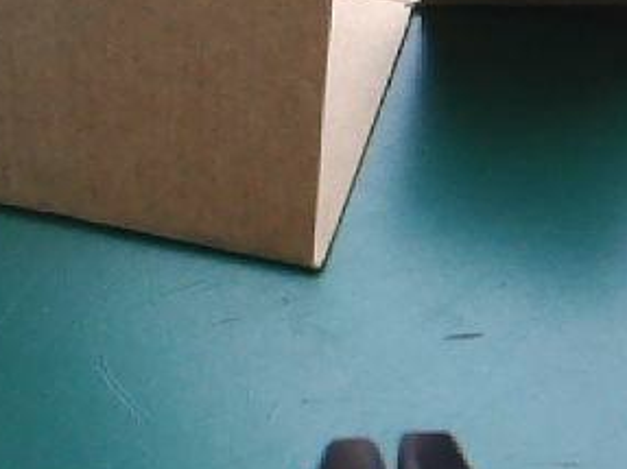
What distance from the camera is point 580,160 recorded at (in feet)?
0.985

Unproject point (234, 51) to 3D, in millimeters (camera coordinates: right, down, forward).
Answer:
(-19, -45, 268)

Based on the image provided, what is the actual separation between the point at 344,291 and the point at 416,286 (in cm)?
1.9

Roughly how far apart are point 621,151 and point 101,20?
0.145 meters

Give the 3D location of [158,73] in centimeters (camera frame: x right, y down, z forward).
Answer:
(-3.9, -4.1, 27.6)

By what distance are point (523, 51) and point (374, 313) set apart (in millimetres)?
102

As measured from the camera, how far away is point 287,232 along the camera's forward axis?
0.935 feet

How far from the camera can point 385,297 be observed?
0.281 meters

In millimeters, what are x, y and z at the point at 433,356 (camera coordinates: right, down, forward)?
(30, 31, 270)

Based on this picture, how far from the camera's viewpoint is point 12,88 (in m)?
0.290

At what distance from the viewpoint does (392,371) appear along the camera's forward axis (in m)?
0.268

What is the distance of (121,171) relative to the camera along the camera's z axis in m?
0.291

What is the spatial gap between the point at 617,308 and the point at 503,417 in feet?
0.141

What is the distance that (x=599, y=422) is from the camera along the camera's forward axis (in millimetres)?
255

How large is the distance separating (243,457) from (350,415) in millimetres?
27

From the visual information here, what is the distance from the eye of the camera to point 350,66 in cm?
32.8

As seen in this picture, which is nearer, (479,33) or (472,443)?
(472,443)

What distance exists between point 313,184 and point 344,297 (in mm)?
31

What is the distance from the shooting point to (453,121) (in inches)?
12.31
